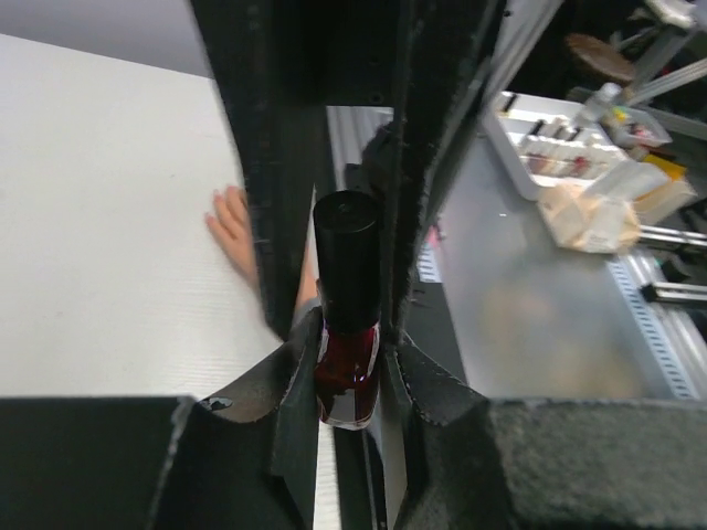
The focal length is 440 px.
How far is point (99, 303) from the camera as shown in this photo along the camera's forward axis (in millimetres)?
423

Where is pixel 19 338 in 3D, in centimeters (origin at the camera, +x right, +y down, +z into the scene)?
(-30.1, 6.0, 38.3)

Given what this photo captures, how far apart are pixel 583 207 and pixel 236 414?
0.719 m

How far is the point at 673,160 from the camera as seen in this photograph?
2.445 m

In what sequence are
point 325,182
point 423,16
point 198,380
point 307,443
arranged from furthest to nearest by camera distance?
point 325,182 > point 198,380 > point 307,443 > point 423,16

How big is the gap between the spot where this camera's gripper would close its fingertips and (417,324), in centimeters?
38.6

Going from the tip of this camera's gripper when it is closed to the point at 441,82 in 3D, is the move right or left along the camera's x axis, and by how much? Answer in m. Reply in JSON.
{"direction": "right", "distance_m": 0.018}

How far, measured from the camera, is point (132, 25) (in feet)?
2.085

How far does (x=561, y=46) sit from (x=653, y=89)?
3.516 ft

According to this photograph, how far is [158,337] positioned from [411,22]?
1.355 ft

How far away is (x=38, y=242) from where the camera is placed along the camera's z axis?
0.437 meters

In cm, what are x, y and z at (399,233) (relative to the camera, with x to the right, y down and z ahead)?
(0.9, -0.8, 9.5)

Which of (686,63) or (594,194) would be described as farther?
(686,63)

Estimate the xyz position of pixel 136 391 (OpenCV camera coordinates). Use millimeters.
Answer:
(-199, 108, 389)

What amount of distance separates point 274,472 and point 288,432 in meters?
0.012

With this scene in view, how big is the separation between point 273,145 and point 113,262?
42.4cm

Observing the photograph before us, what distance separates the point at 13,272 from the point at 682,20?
2859 millimetres

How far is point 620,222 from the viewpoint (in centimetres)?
69.4

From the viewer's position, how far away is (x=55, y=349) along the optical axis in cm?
38.7

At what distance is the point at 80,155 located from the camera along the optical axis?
512mm

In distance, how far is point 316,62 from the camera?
135 millimetres

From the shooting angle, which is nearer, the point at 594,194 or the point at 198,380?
the point at 198,380

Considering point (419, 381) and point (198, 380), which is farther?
point (198, 380)

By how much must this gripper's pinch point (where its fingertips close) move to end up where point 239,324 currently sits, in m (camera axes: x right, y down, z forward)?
(-0.121, 0.038, 0.308)

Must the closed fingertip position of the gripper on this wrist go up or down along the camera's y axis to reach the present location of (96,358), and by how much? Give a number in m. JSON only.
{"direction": "down", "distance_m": 0.062}

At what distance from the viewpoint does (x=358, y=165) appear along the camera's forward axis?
2.166 ft

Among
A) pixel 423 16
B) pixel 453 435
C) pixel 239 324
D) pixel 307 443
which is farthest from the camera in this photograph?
pixel 239 324
